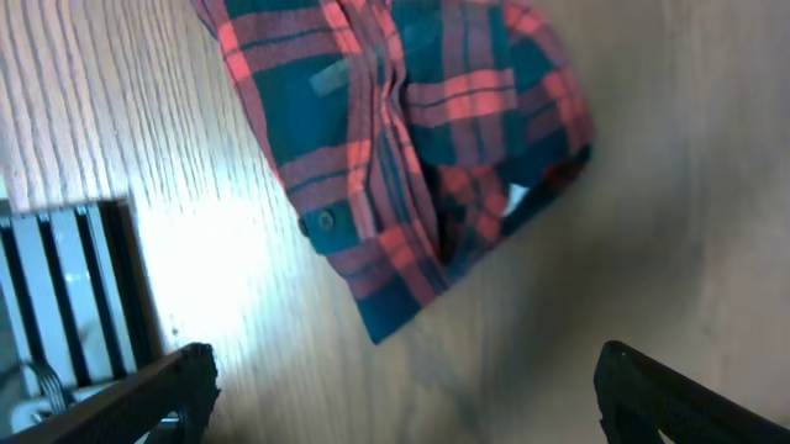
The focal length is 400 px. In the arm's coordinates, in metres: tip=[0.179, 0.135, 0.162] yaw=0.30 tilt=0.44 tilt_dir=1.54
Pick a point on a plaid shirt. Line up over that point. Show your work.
Plaid shirt: at (415, 109)
Spot straight below the gripper: (362, 277)
Offset right in the image ~ 0.029 m
Offset up in the image ~ 0.090 m
Image right, in the arm's axes = (cos(yaw), sin(yaw)) = (cos(0.30), sin(0.30)) = (0.955, 0.296)
Image up, in the arm's axes = (-sin(yaw), cos(yaw)) = (-0.296, 0.955)
Move = offset right * image right + offset up * image up = 0.029 * (0.955, 0.296) + 0.090 * (-0.296, 0.955) = (0.001, 0.095) m
New position = tip + move = (0.179, 0.135) + (0.001, 0.095) = (0.180, 0.230) m
Length of the move = sqrt(0.001**2 + 0.095**2) = 0.095 m
Lined up before the move (within 0.02 m)? 0.095 >= 0.02, so no
